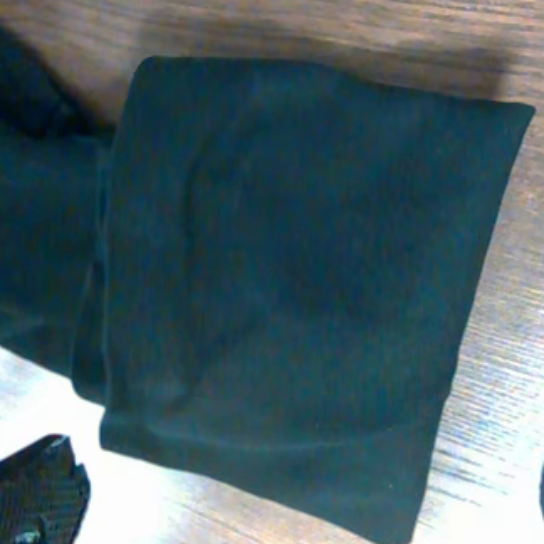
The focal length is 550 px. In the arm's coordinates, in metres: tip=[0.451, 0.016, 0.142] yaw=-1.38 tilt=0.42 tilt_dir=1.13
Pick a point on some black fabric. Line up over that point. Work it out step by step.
Black fabric: pixel (235, 249)
Where the gripper would land: (418, 304)
Gap right in the picture ≈ -0.077 m
Gap up in the picture ≈ 0.016 m
Picture right, in the arm's axes = (cos(yaw), sin(yaw)) = (cos(-1.38), sin(-1.38)) = (0.190, -0.982)
Picture up, in the arm's axes = (-sin(yaw), cos(yaw)) = (0.982, 0.190)
Move = gap right × picture right + gap up × picture up = -0.077 × (0.190, -0.982) + 0.016 × (0.982, 0.190) = (0.001, 0.079) m
New position = tip + move = (0.451, 0.016) + (0.001, 0.079) = (0.452, 0.095) m
Distance to move = √(0.001² + 0.079²) = 0.079 m
Lined up before moving (within 0.02 m)? 0.079 ≥ 0.02, so no
